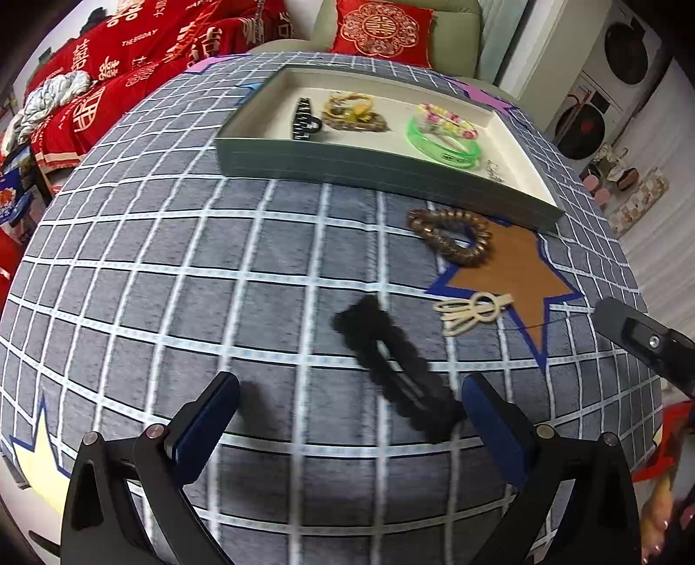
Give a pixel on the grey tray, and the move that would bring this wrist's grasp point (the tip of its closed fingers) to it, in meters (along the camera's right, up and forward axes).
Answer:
(369,167), offset (0.013, 0.121, 0.034)

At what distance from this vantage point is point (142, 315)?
0.388 ft

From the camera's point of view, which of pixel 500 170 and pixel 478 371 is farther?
pixel 500 170

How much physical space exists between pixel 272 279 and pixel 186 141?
0.188 m

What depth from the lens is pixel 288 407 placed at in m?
0.113

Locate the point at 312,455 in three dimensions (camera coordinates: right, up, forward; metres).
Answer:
(-0.017, -0.071, 0.105)

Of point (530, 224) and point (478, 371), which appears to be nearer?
point (478, 371)

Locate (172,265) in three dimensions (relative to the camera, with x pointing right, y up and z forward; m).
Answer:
(-0.107, 0.019, 0.135)

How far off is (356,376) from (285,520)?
0.080 meters

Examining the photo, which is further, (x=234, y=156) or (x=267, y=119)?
(x=267, y=119)

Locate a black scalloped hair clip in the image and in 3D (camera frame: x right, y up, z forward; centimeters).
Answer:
(398, 370), at (2.3, -3.6, 12.8)

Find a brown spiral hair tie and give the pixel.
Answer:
(452,237)

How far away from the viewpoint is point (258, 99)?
192 millimetres

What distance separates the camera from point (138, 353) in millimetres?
109

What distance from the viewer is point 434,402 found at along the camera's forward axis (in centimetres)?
12.2

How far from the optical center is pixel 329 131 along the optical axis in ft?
0.686

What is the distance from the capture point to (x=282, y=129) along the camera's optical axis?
203 millimetres

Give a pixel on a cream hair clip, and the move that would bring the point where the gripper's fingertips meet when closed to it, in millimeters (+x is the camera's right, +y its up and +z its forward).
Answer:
(471, 311), offset (72, 27, 16)

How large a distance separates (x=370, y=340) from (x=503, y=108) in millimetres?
594

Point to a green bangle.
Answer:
[443,144]

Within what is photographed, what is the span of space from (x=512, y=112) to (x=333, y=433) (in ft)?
2.188

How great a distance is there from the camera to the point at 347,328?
0.134 meters
